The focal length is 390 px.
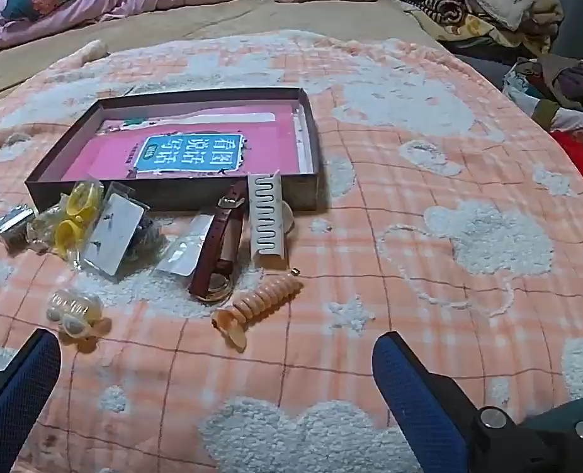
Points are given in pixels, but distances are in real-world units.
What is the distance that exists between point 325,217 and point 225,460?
22.7 centimetres

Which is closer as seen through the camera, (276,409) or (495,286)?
(276,409)

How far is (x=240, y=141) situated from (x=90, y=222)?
21.6cm

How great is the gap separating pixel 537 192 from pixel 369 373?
0.317 meters

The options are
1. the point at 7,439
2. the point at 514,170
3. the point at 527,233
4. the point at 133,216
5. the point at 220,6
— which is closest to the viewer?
the point at 7,439

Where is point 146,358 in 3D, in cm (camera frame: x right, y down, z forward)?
(-10.0, 8.8, 25.1)

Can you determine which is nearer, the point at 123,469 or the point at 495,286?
the point at 123,469

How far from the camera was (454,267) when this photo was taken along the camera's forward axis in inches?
12.54

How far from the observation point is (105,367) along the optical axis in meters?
0.243

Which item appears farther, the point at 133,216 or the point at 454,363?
the point at 133,216

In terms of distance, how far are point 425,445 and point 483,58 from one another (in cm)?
184.6

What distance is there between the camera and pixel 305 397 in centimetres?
24.3

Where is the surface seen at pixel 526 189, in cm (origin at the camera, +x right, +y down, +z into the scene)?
(28.4, -5.2, 39.9)

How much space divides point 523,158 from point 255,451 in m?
0.463

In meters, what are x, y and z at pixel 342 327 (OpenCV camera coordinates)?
(0.039, 0.066, 0.276)

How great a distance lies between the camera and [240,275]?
317 mm

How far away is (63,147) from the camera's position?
41.1cm

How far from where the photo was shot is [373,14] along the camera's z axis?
1.160 metres

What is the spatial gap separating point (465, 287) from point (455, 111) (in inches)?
14.16

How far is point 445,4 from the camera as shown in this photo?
1.373 metres

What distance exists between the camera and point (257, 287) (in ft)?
1.010

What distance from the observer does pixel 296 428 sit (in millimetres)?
233

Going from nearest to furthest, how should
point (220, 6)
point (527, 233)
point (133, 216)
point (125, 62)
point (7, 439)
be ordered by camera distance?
point (7, 439), point (133, 216), point (527, 233), point (125, 62), point (220, 6)
